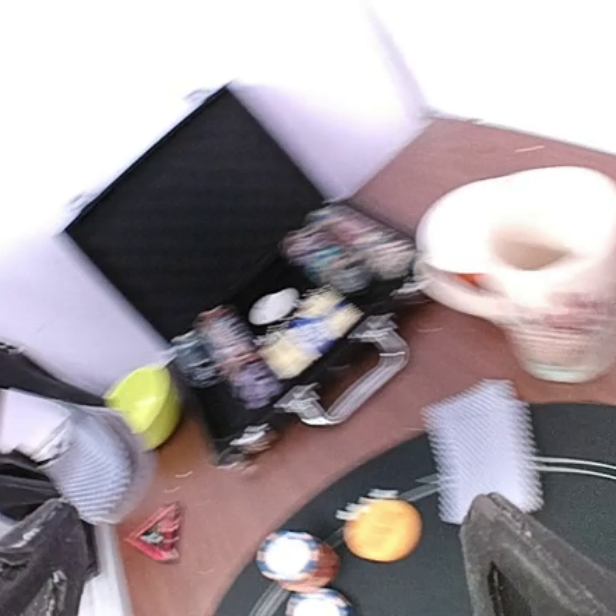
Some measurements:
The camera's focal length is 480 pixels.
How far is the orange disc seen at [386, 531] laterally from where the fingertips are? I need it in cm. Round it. 9 cm to the right.
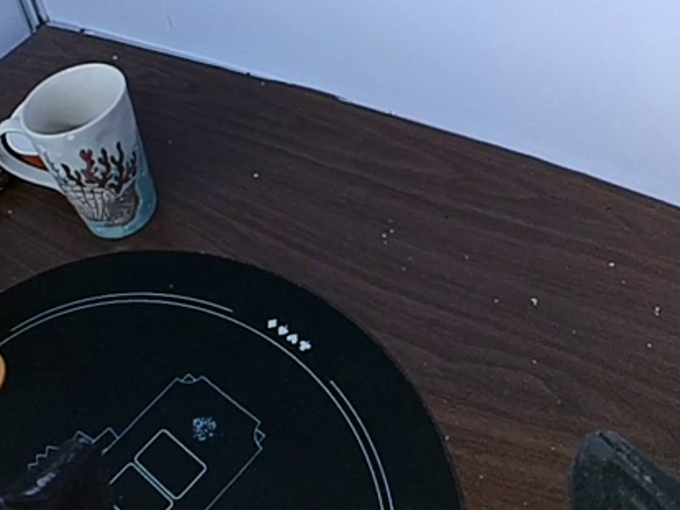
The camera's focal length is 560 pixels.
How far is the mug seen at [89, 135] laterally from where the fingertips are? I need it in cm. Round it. 18 cm to the left.
